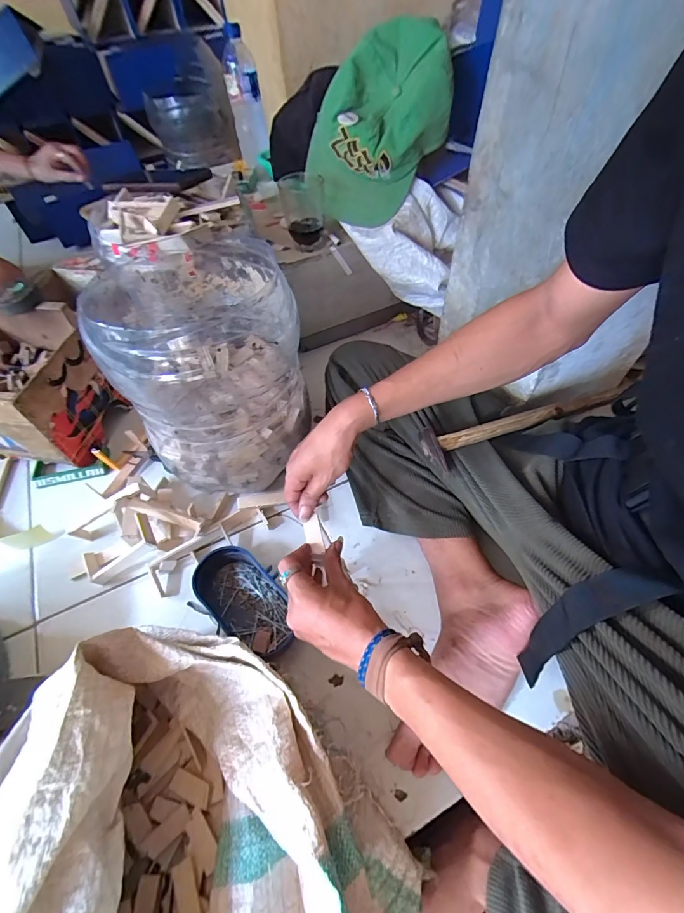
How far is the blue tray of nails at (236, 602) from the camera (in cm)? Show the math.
Opposite edges: (203, 558), (289, 645)
Physical size ~ 16.0 cm
Size in the image = sqrt((289 - 203)**2 + (645 - 558)**2) = 122 px
Focal length ~ 400 px
Depth = focal length * physical size / size in the image = 400 * 16.0 / 122 = 52.5 cm
